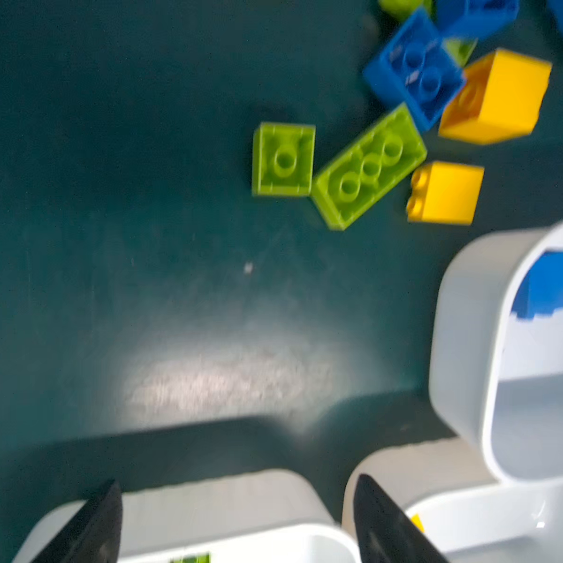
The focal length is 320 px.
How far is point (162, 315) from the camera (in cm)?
21.0
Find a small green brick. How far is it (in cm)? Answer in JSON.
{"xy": [285, 143], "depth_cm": 17.6}
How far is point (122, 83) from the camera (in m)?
0.174
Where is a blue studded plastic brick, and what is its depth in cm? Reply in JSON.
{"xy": [413, 73], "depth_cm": 17.5}
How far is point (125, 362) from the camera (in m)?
0.214
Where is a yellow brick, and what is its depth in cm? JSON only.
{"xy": [494, 112], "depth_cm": 17.9}
